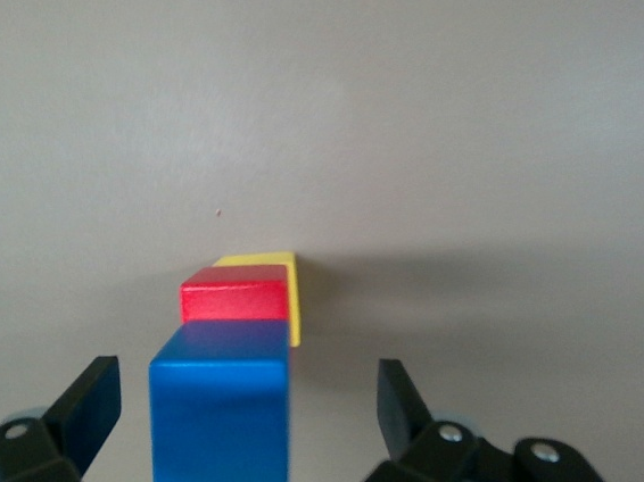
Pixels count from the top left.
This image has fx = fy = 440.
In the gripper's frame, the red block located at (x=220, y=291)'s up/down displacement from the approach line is 18 mm up.
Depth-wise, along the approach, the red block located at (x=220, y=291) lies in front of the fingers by 42 mm.
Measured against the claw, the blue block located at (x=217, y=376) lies left.
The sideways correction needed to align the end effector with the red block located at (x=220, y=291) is 18 mm left.
